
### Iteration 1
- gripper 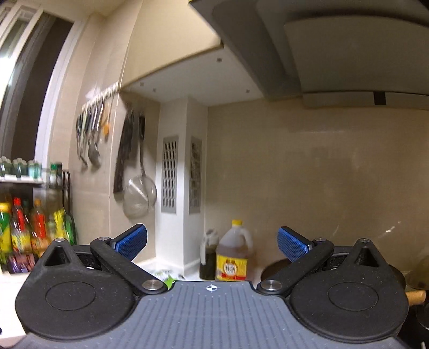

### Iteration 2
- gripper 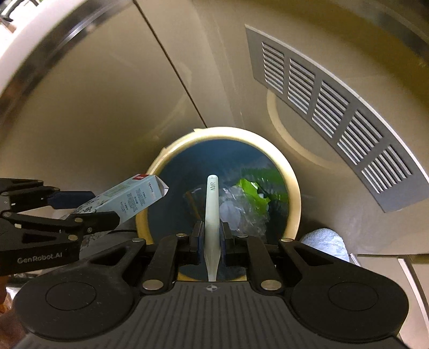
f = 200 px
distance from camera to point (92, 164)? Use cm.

around 32.0 centimetres

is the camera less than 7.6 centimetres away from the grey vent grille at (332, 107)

no

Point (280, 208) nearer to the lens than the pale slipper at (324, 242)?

no

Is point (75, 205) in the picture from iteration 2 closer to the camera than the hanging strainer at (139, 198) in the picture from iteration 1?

yes

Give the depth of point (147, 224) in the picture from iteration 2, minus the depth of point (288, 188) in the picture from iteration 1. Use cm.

-36.7 centimetres

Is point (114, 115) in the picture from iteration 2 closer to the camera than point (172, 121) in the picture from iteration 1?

yes

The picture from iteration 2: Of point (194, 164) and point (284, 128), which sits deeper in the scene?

point (194, 164)

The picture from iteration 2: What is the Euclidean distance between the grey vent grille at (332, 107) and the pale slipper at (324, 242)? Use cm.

around 21.5 centimetres

